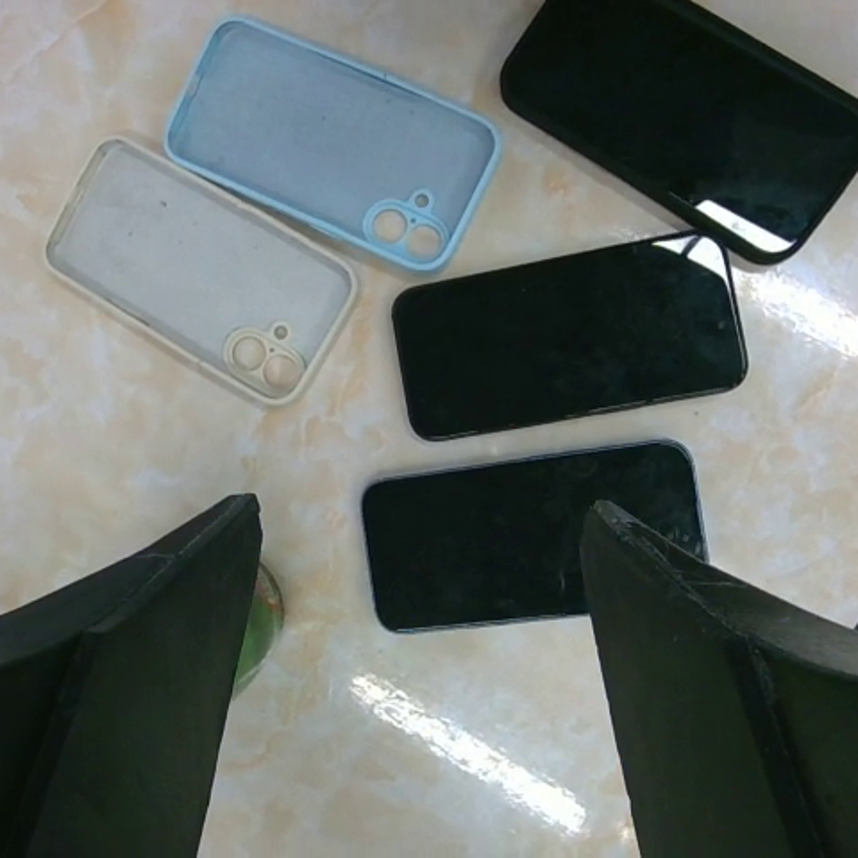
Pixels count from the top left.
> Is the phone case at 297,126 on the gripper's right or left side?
Left
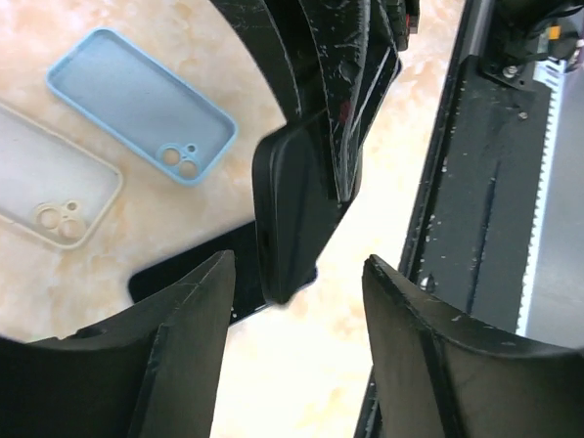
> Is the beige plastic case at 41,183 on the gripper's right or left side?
Left
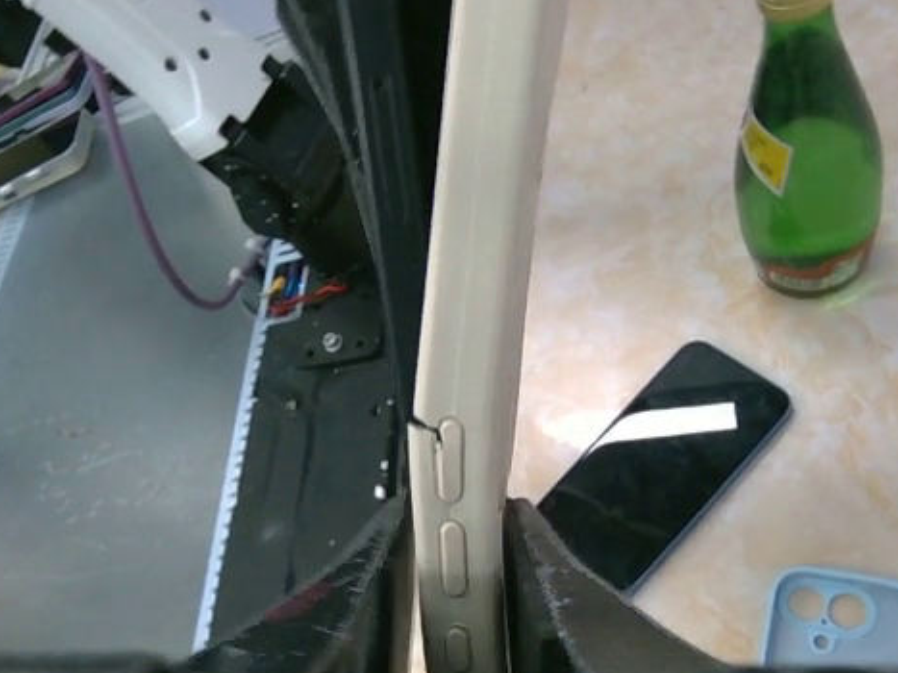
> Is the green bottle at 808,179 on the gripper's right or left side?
Right
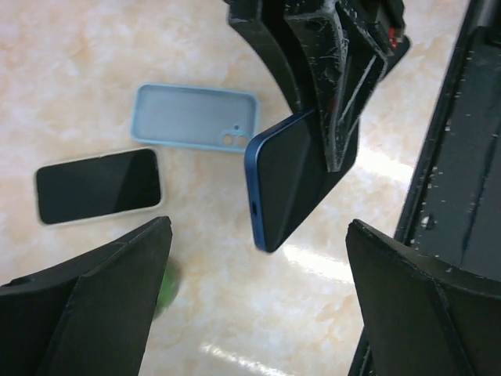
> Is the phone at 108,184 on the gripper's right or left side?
Left
